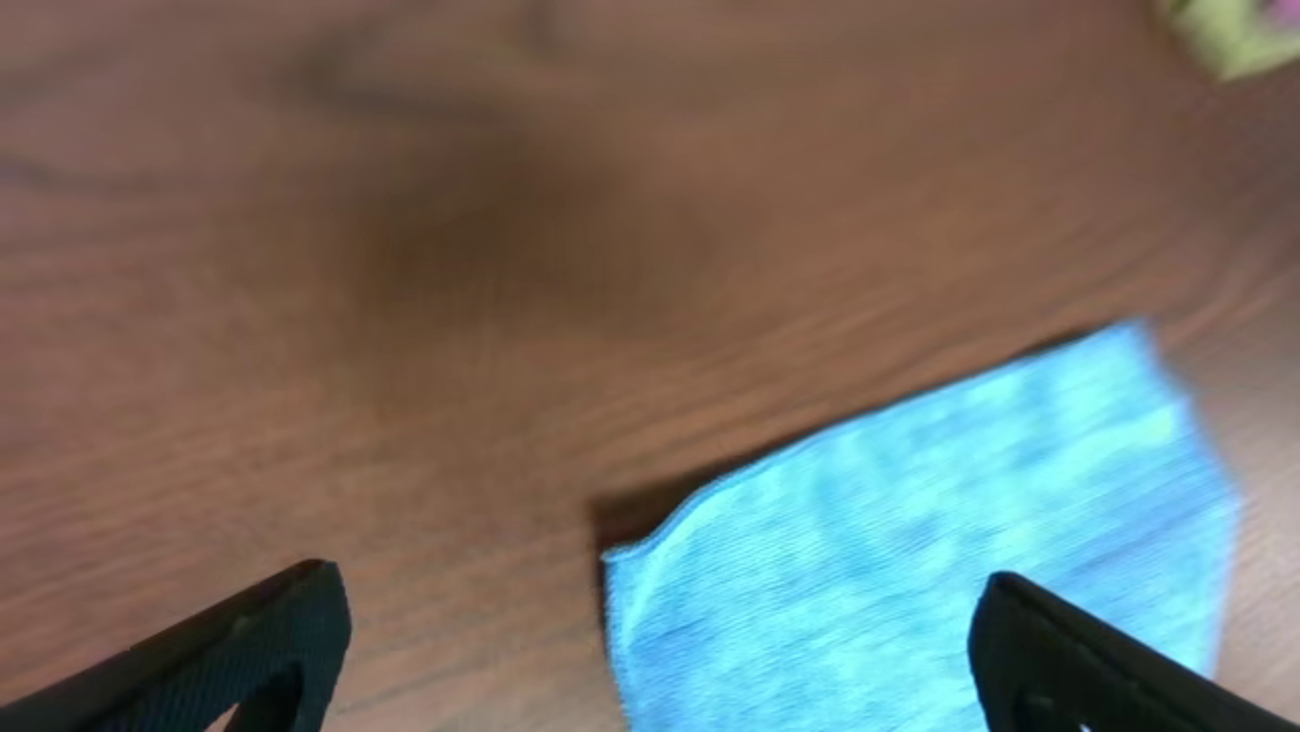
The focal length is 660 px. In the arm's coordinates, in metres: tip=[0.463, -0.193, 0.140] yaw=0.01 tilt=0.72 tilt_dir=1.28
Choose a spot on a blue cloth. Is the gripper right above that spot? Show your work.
Blue cloth: pixel (1041, 474)
Where the gripper would land: (546, 551)
Offset right in the image ≈ 0.219 m
Offset up in the image ≈ 0.031 m
Image right, in the arm's axes = (cos(yaw), sin(yaw)) = (cos(0.01), sin(0.01)) = (1.000, 0.010)
Image up, in the arm's axes = (-sin(yaw), cos(yaw)) = (-0.010, 1.000)
Move = offset right × image right + offset up × image up = 0.219 × (1.000, 0.010) + 0.031 × (-0.010, 1.000) = (0.219, 0.033) m
New position = tip + move = (0.463, -0.193) + (0.219, 0.033) = (0.682, -0.160) m
Distance to move = √(0.219² + 0.033²) = 0.221 m
Lined up (within 0.02 m)? 0.221 ≥ 0.02, so no
